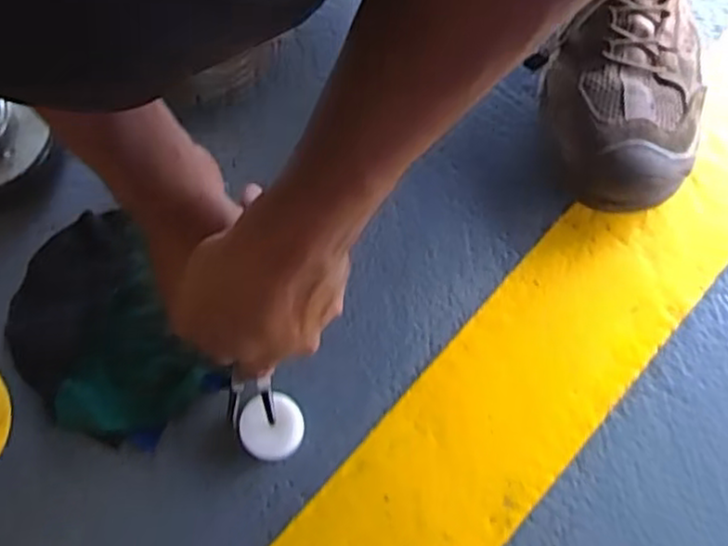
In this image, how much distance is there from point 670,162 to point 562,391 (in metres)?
0.160

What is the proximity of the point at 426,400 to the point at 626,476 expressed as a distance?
0.422 feet

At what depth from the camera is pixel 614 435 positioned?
45.5 cm

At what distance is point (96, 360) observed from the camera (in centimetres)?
44.9

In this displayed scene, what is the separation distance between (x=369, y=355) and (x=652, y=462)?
0.611 feet

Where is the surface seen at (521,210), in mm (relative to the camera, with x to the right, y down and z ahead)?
(109, -44, 501)

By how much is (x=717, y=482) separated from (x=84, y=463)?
1.272ft

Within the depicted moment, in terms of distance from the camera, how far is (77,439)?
0.432 metres

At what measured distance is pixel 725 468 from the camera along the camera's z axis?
0.450 m

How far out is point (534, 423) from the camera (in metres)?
0.453

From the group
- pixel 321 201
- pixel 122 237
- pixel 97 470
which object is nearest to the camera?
pixel 321 201

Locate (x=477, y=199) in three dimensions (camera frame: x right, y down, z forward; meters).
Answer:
(0.079, -0.052, 0.503)

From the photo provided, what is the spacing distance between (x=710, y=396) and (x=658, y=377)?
0.108 ft

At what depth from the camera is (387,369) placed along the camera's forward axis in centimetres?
46.0

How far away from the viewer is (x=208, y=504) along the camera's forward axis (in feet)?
1.397

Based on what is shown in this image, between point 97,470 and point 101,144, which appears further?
point 97,470

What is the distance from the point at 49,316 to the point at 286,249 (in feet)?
0.820

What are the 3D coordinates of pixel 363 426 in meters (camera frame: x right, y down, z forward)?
(0.000, 0.097, 0.447)

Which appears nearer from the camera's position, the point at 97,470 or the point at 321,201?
the point at 321,201

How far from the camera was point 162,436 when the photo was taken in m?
0.439

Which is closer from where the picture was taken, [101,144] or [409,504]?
[101,144]

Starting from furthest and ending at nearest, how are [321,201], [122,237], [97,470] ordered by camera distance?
[122,237] > [97,470] > [321,201]

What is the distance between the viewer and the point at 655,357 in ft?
1.546
